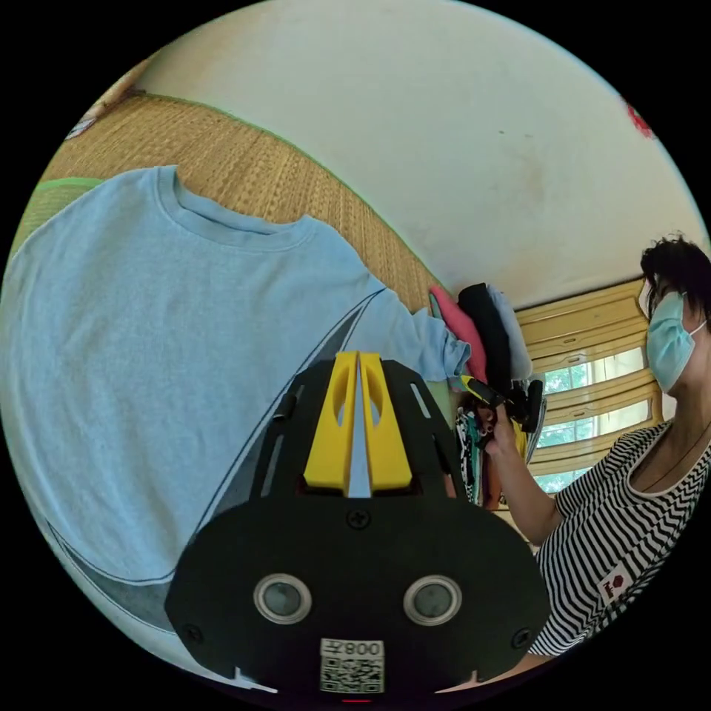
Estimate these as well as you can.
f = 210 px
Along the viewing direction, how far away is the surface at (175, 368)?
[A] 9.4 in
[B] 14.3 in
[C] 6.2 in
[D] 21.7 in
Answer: [C]
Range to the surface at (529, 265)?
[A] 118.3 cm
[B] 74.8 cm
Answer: [B]
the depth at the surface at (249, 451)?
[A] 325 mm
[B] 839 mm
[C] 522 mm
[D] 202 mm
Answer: [D]
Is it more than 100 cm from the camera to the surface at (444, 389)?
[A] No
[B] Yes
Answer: [A]
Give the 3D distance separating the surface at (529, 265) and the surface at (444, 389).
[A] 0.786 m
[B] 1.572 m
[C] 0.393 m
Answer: [A]
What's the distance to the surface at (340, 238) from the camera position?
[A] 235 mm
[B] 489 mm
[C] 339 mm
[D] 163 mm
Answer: [C]
